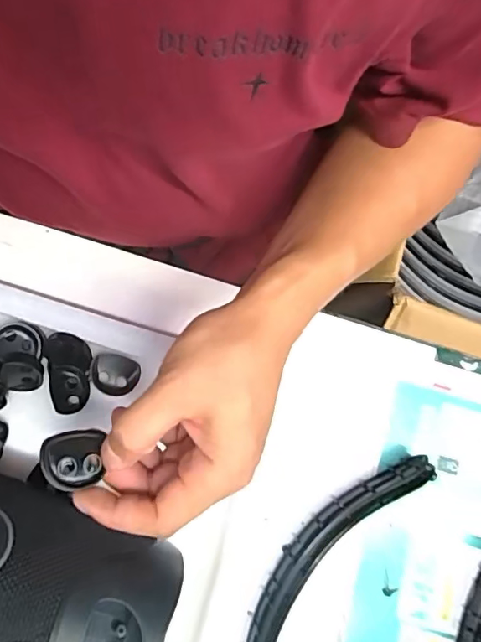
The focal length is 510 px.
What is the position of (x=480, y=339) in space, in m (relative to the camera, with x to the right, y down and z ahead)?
(0.204, 0.011, 0.486)

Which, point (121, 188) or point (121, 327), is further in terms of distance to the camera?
point (121, 327)

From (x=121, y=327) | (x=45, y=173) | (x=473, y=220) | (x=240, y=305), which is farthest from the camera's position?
(x=473, y=220)

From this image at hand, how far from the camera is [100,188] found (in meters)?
0.314

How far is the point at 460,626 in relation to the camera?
0.413 metres

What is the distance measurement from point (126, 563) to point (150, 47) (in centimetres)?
25.8

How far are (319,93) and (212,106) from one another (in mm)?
55

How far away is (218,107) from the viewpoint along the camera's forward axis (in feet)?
0.781

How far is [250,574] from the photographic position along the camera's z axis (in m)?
0.399

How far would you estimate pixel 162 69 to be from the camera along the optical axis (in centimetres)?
21.5

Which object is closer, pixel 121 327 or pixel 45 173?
pixel 45 173

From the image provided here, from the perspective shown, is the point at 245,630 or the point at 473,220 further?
the point at 473,220

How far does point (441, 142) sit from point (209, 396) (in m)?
0.228

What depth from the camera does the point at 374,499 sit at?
392mm

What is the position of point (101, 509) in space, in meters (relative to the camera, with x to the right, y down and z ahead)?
(-0.072, 0.093, 0.257)

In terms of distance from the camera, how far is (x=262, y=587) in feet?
1.298

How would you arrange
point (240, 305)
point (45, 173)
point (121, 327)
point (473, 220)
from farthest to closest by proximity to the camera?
1. point (473, 220)
2. point (121, 327)
3. point (45, 173)
4. point (240, 305)

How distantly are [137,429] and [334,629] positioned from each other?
0.829 feet

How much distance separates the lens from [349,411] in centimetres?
42.8

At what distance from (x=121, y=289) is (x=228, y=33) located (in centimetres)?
23.5

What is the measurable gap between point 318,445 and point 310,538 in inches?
2.66

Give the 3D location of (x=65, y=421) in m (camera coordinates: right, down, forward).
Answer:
(-0.130, 0.072, 0.365)

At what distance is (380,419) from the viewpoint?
0.425 metres
